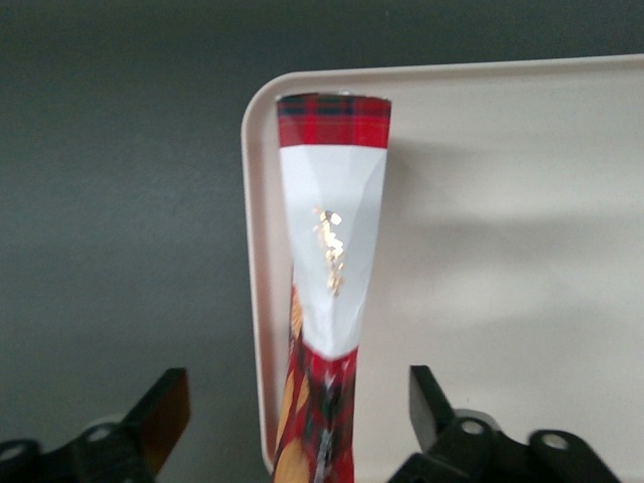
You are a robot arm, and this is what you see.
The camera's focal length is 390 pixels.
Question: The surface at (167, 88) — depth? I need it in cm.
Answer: I'd say 23.6 centimeters.

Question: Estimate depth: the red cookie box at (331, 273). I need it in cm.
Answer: 13.4 centimeters.

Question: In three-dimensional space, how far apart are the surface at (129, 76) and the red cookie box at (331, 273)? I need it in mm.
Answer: About 195 millimeters.

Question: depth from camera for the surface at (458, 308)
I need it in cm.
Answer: It's 24.4 centimeters away.

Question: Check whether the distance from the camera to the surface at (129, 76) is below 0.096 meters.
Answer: No.

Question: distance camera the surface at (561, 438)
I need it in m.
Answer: About 0.096 meters from the camera.

